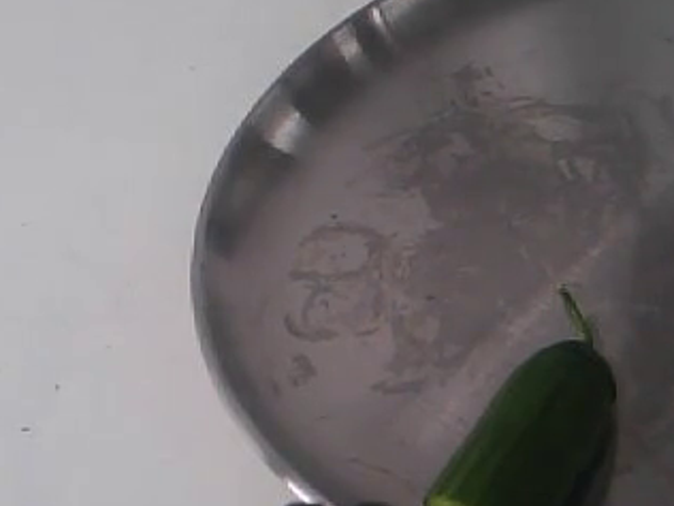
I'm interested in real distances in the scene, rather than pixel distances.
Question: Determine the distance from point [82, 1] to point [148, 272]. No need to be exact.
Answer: 188 mm

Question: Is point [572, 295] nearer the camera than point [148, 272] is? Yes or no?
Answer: yes

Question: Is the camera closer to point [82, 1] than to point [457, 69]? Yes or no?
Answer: no

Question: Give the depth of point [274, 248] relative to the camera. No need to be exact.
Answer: 309 mm

